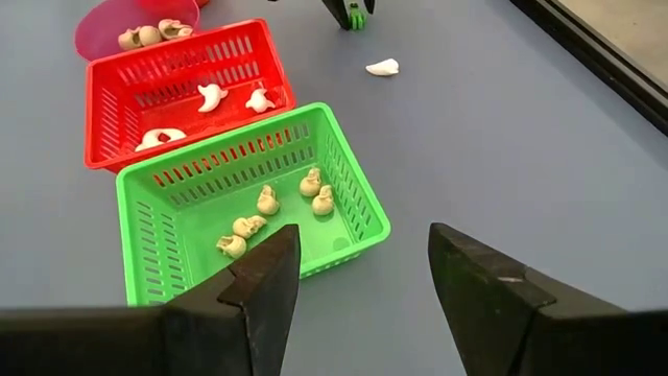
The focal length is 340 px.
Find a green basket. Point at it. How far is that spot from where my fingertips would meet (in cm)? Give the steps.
Where the fingertips would meet: at (367, 247), depth: about 10.9 cm
Green basket: at (189, 189), depth: about 25.3 cm
Forward = object depth - fingertip depth = 25.3 - 10.9 = 14.4 cm
Right of the fingertips: about -11.9 cm
Down from the fingertips: about -1.9 cm
Distance = sqrt(forward^2 + right^2 + down^2) = sqrt(14.4^2 + (-11.9)^2 + (-1.9)^2) = 18.8 cm
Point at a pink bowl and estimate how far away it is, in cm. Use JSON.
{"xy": [117, 16], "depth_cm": 34.5}
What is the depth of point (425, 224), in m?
0.256
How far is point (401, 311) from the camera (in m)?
0.227
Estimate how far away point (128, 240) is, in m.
0.197
